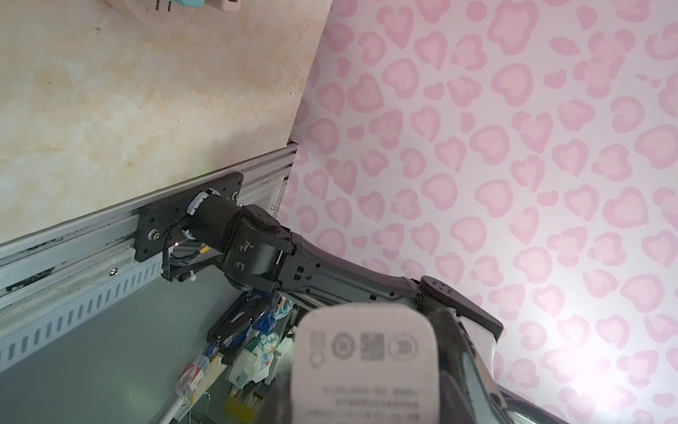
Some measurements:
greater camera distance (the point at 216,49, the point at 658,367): point at 658,367
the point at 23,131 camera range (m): 0.292
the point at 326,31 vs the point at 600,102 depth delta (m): 0.111
